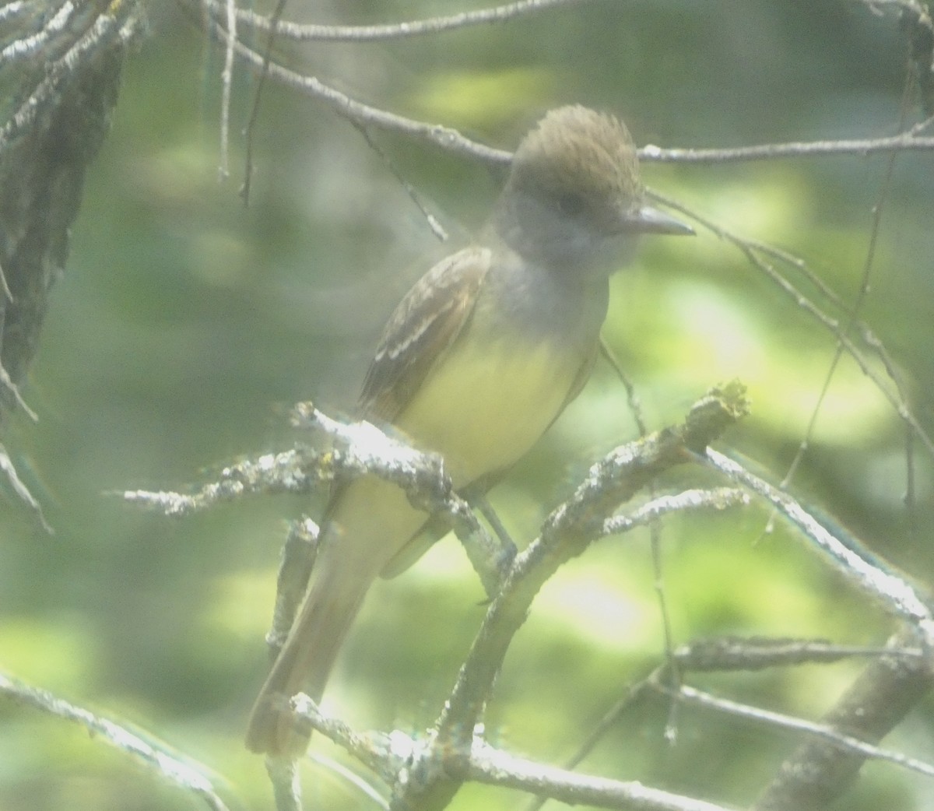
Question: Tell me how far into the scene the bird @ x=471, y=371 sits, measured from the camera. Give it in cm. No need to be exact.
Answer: 60 centimetres

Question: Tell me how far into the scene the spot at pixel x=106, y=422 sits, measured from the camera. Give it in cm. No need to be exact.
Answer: 69 centimetres

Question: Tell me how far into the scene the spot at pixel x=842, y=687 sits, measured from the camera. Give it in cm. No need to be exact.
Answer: 51 centimetres

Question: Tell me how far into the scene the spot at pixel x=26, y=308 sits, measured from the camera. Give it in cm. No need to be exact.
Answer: 56 centimetres

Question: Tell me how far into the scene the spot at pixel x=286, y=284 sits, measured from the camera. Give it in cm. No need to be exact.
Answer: 72 centimetres

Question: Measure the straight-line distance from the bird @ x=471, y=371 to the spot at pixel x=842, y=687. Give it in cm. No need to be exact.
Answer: 14 centimetres

